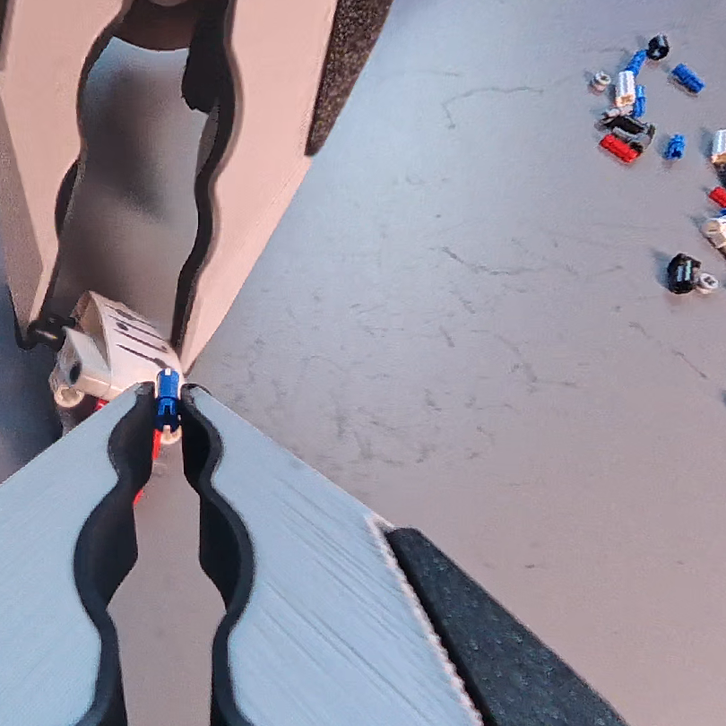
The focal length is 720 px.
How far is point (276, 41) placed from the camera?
18.2cm

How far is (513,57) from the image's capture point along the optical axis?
1.217 feet

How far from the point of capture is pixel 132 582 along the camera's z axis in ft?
0.57

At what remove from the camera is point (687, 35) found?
437 millimetres

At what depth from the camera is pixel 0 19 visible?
155 mm

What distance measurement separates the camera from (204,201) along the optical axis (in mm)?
188

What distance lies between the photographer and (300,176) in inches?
7.60

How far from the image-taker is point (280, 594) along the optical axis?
84 millimetres
